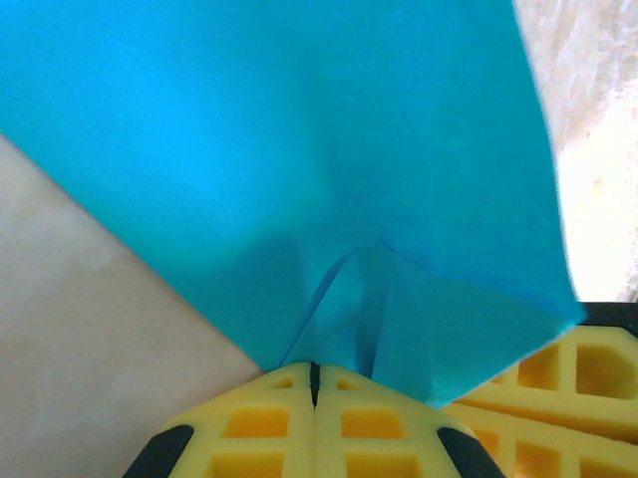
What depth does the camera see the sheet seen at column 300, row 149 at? I'd estimate 3.4 inches.
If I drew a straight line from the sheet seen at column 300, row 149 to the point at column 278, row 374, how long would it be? Looks like 1.9 inches.
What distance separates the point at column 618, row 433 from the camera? I'd say 2.8 inches.
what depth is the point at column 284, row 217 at Approximately 3.4 inches.
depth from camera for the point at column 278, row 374 Roughly 3.3 inches.
